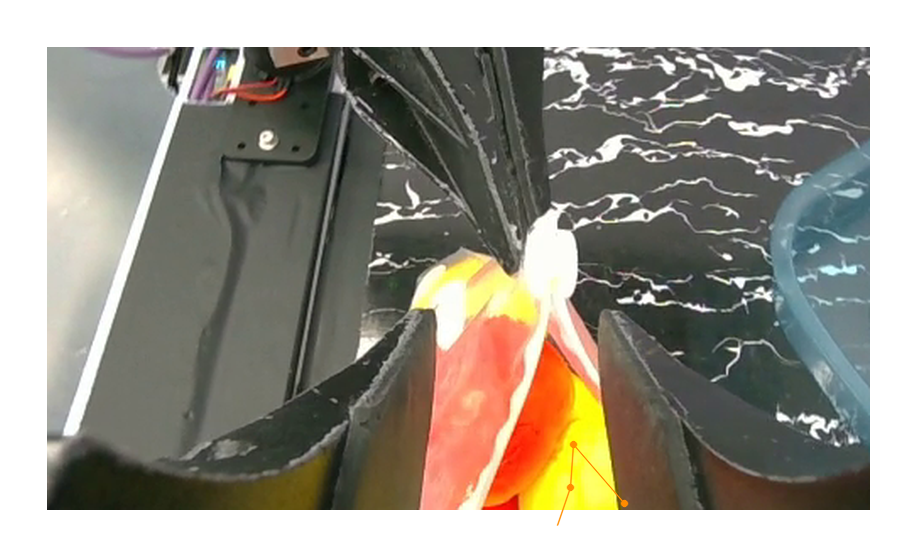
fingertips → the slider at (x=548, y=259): 2 centimetres
